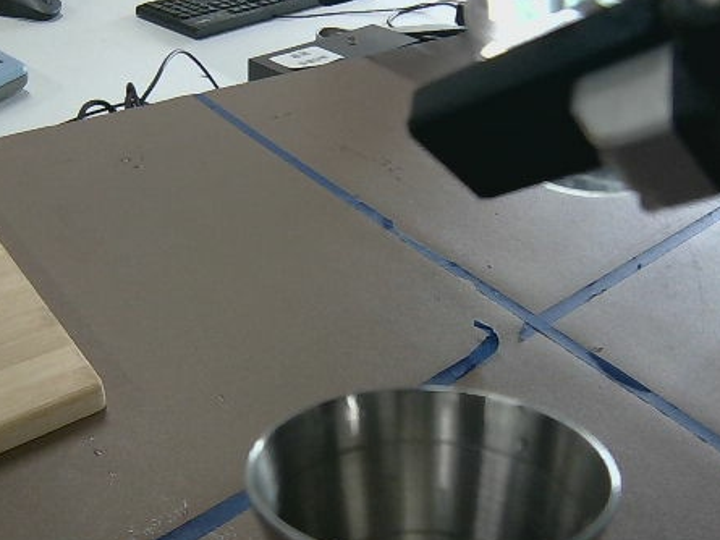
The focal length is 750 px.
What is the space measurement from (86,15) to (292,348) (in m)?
0.92

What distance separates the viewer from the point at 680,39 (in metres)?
0.09

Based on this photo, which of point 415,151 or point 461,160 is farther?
point 415,151

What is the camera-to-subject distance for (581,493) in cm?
12.4

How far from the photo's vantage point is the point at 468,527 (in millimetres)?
142

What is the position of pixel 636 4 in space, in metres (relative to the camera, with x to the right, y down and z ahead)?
(0.034, -0.033, 0.093)

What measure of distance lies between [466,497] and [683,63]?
3.47 inches

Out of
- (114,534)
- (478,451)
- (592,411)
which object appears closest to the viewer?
(478,451)

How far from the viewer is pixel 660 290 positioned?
0.50 meters

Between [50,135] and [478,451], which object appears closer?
[478,451]

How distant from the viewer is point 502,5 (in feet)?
0.36

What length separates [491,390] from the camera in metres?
0.41

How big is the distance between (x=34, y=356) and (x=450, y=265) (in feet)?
0.86

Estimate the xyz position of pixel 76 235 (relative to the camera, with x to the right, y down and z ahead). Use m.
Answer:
(-0.185, -0.023, 0.491)

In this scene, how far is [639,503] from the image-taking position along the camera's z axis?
352 millimetres

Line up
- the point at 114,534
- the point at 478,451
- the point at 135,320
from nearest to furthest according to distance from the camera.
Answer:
the point at 478,451 → the point at 114,534 → the point at 135,320

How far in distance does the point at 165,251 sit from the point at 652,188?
1.387 ft

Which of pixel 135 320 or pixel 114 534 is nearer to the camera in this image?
pixel 114 534

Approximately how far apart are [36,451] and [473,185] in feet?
0.98

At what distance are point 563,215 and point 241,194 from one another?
24.2cm

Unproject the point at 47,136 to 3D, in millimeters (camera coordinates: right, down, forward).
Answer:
(-248, -106, 598)

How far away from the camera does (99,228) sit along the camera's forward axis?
49.9 centimetres

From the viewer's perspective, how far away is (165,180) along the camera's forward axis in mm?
561
